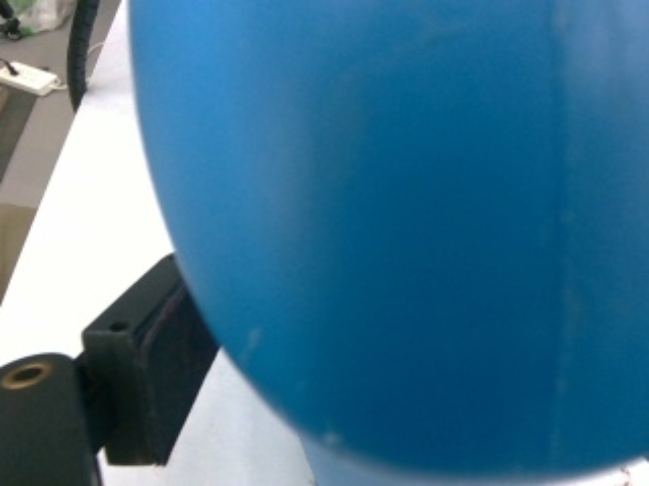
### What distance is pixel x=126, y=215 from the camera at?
23.8 centimetres.

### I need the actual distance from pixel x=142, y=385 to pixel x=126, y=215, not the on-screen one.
19.1 centimetres.

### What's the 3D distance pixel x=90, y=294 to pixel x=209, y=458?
9.9 centimetres.

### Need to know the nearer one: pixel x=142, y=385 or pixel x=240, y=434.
Pixel x=142, y=385.

